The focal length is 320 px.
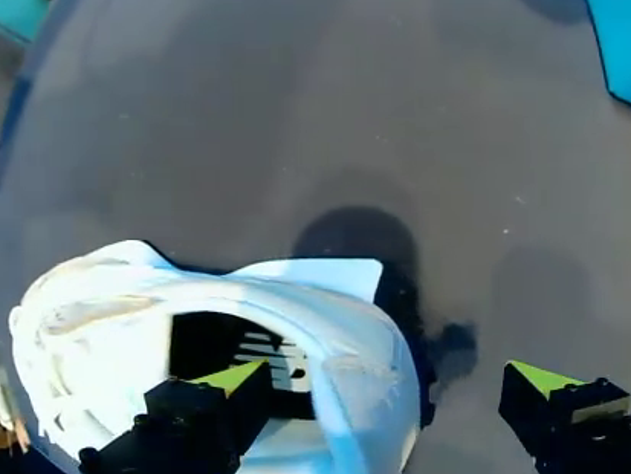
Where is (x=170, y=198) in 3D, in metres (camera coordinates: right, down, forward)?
(-0.096, -0.025, 0.194)

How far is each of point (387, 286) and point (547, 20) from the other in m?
0.235

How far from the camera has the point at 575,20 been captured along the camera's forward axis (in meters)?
0.151

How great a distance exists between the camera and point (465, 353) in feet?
0.549

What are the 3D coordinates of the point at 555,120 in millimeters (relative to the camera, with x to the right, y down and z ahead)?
(152, -81, 158)

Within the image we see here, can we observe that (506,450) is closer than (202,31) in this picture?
Yes

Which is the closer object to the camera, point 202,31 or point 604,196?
point 604,196

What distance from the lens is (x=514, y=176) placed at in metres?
0.163

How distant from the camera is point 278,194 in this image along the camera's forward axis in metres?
0.183

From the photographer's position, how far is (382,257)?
0.175 metres

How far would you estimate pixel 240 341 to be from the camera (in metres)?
0.146

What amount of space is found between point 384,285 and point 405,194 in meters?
0.052

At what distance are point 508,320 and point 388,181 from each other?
111 millimetres

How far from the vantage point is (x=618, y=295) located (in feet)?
0.490

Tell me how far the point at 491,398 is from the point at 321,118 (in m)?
0.204

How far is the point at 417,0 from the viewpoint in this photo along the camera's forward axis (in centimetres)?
17.1

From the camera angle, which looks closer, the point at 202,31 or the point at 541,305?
the point at 541,305

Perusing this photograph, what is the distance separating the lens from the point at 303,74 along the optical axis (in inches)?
7.15

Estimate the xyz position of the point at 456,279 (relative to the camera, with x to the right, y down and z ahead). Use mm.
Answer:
(79, 24, 169)

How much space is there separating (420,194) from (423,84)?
69 millimetres

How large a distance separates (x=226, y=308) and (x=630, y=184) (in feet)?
0.869
